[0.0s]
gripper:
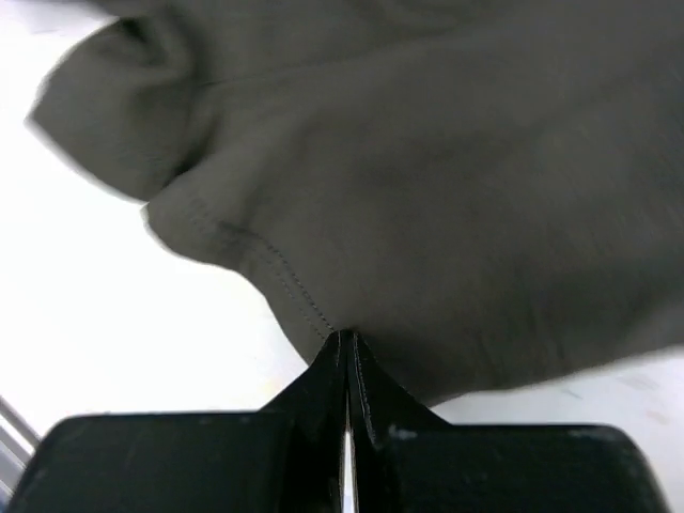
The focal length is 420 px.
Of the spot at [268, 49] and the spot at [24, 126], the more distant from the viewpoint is the spot at [24, 126].
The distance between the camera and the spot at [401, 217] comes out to 126 mm.
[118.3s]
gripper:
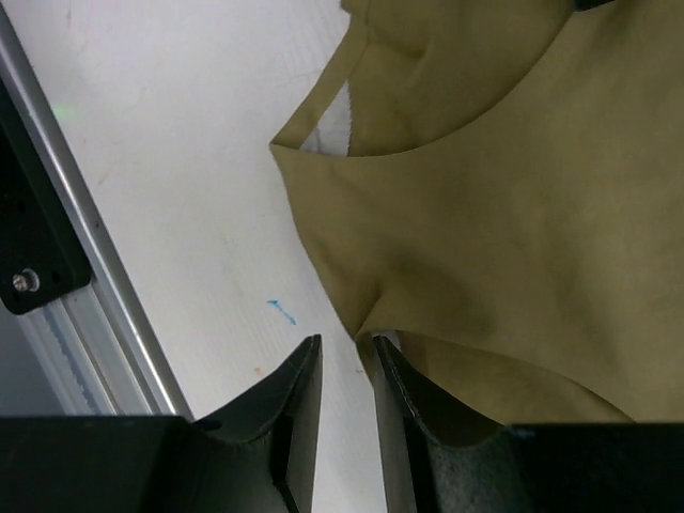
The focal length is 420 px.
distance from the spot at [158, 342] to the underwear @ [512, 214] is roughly 188 mm
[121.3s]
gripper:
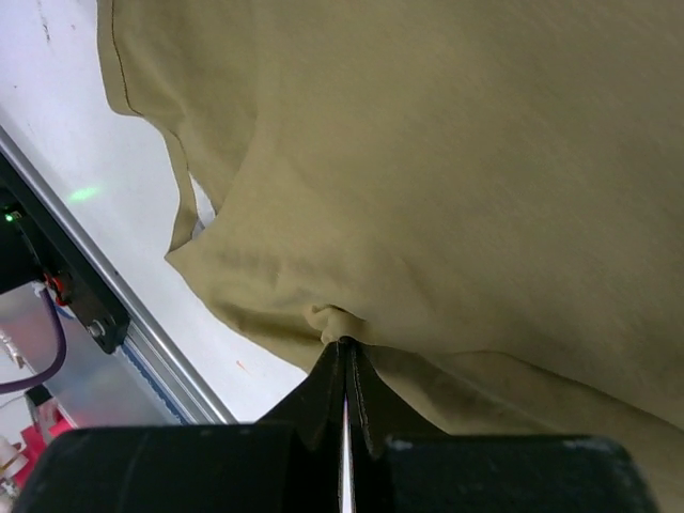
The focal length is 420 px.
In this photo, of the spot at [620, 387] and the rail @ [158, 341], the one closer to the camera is the spot at [620, 387].
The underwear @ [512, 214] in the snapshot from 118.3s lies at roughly 143 mm from the camera.
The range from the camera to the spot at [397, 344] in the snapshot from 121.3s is 132 mm.
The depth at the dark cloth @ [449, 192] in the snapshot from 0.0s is 121 mm.
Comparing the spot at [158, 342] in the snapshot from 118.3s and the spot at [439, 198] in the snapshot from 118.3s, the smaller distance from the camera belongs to the spot at [439, 198] in the snapshot from 118.3s.
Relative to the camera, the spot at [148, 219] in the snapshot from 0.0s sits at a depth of 137 mm.
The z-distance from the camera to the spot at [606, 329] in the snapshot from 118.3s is 141 mm.
